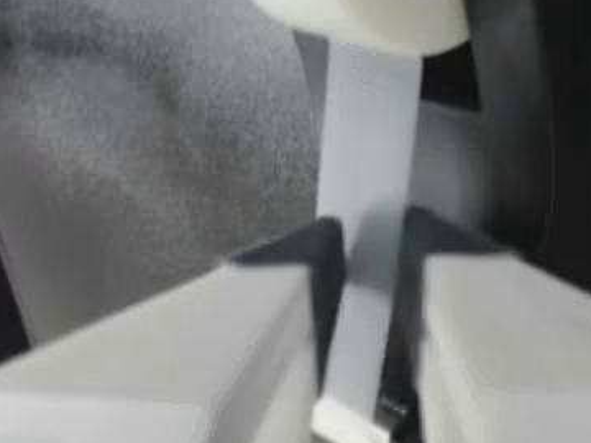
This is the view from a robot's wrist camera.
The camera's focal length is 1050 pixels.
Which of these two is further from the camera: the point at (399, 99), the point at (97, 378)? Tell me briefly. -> The point at (399, 99) is the farther one.
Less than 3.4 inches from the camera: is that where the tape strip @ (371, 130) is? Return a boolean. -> False
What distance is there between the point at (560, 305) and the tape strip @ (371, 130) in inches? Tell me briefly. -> roughly 2.7 inches
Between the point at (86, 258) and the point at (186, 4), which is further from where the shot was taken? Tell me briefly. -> the point at (86, 258)
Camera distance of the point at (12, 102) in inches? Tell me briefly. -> Somewhere near 14.6 inches.
